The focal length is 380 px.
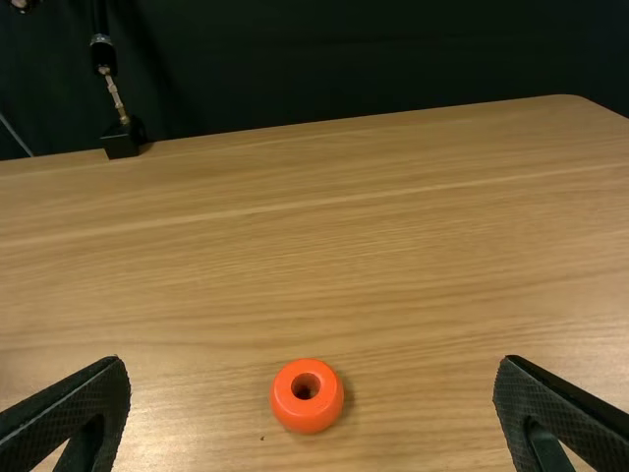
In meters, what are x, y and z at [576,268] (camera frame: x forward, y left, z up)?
(0.303, -0.215, -0.025)

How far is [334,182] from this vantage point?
1.460ft

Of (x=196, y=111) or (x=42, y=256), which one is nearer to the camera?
(x=42, y=256)

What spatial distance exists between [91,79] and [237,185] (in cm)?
37.1

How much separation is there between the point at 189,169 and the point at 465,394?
41.9 cm

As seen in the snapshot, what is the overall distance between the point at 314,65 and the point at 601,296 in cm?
52.6

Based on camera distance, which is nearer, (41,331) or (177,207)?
(41,331)

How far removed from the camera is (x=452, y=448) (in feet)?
0.680

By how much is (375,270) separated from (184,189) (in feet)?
0.877

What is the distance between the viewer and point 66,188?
0.499m

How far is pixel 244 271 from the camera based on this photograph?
1.109 ft

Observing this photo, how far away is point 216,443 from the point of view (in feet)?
0.727

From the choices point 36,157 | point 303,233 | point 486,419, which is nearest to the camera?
point 486,419

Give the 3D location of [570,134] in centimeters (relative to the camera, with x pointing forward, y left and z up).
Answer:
(48.7, -33.9, 13.4)

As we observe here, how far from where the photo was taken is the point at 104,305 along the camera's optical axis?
0.321m

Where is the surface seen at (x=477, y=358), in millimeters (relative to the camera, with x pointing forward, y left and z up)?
(249, -111, -79)

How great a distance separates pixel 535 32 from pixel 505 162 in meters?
0.313

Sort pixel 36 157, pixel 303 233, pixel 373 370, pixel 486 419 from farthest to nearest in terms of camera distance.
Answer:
1. pixel 36 157
2. pixel 303 233
3. pixel 373 370
4. pixel 486 419

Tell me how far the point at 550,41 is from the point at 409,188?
0.428 meters

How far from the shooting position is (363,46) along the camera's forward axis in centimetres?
61.6

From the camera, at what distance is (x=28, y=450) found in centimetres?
6.4

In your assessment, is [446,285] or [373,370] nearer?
[373,370]

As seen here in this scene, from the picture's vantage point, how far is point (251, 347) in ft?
0.896
